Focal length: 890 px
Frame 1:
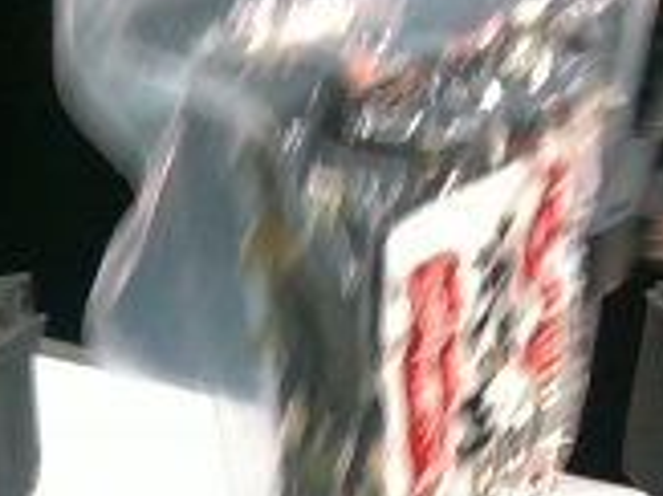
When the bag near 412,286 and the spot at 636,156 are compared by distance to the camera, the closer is the bag near 412,286.
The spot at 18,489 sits 4 in from the camera.
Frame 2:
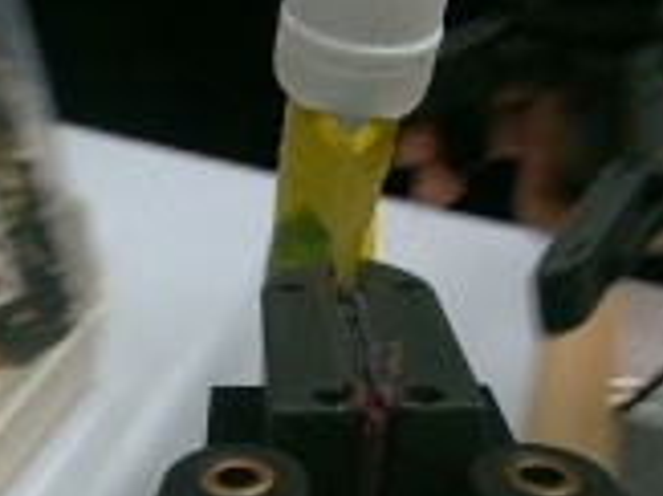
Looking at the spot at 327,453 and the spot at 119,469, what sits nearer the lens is the spot at 327,453.
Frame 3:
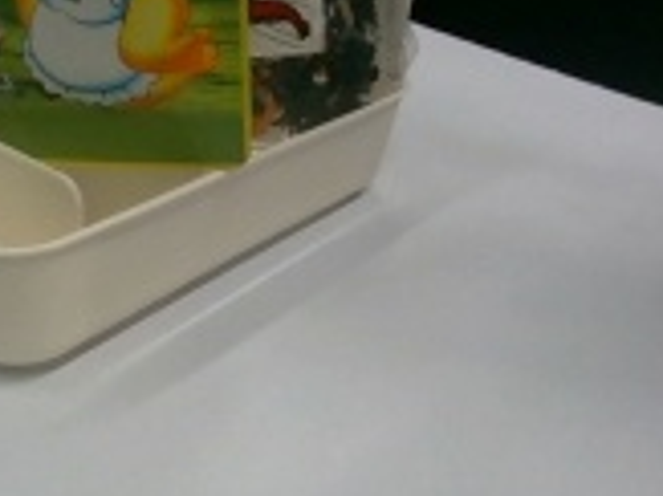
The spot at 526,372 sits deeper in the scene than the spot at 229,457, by 2 in.
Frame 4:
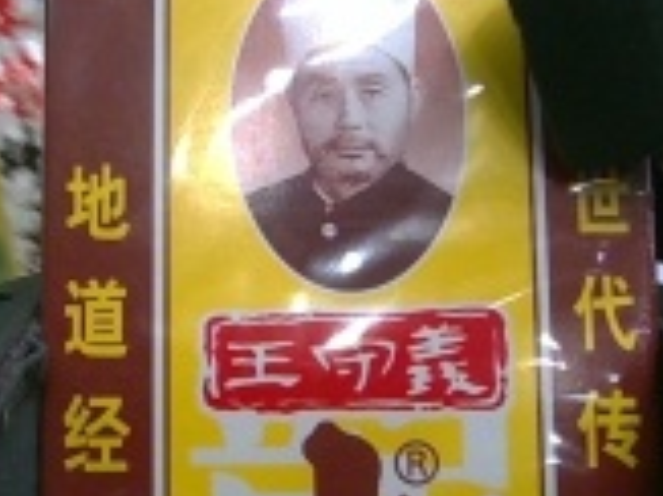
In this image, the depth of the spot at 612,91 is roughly 3 in.
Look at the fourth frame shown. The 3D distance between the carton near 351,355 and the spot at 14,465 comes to 1 in.
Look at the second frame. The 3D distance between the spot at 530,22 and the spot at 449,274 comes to 11 in.
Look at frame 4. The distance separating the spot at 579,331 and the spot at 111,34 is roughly 2 in.
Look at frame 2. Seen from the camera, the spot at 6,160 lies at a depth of 14 in.
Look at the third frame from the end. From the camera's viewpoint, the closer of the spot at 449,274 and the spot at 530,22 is the spot at 530,22.
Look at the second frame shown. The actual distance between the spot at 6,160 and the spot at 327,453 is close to 12 in.
